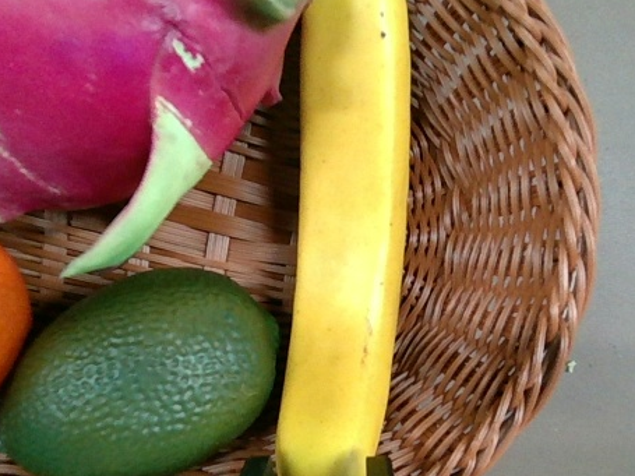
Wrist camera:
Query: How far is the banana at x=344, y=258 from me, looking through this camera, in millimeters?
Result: Approximately 179 millimeters.
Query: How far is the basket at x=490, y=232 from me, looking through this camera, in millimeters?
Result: Approximately 209 millimeters.
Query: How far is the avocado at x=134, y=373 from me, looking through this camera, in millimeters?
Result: Approximately 152 millimeters.
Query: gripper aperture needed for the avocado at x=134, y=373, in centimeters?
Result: Something like 8.3 centimeters.
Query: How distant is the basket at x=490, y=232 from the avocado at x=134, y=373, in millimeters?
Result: That's roughly 136 millimeters.
